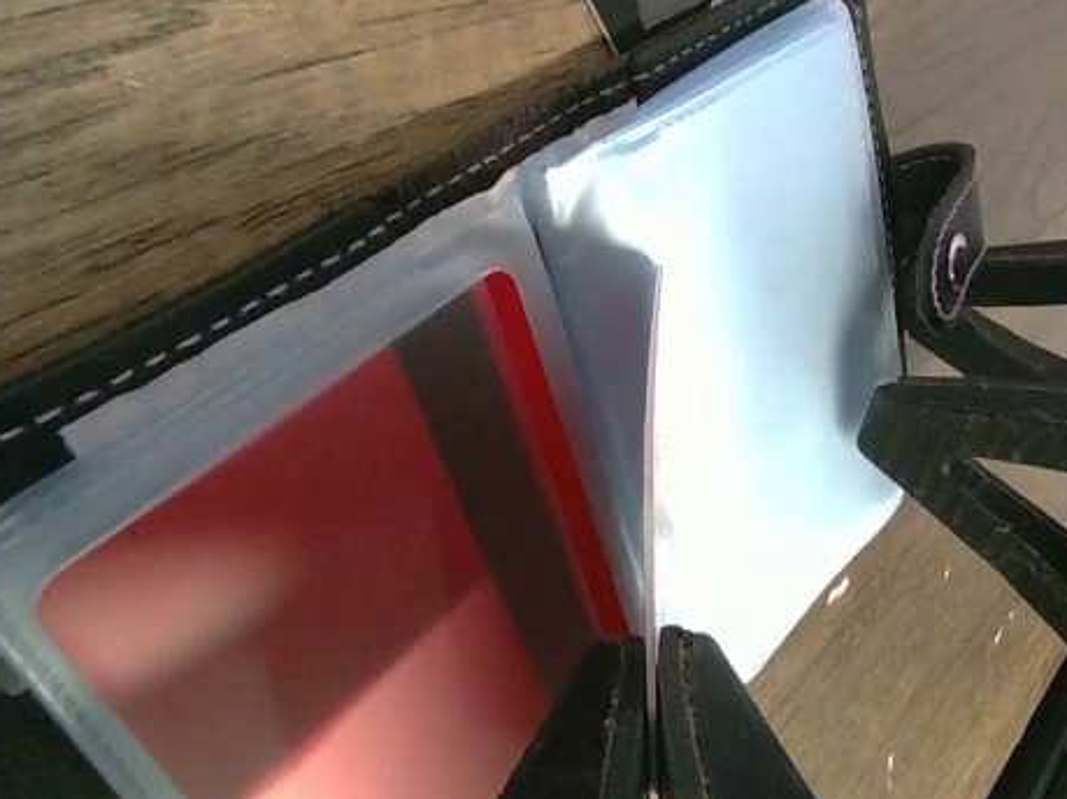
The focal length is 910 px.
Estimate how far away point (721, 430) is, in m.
0.133
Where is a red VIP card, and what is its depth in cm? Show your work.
Position in the image: (340, 628)
Endpoints: (170, 777), (584, 492)
Size in the image = √((584 - 170)² + (777 - 492)²) = 503 px
Physical size ≈ 5.5 cm
Depth = focal length × physical size / size in the image = 910 × 5.5 / 503 = 10.0 cm
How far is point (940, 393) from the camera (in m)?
0.149
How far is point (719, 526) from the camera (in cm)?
13.7
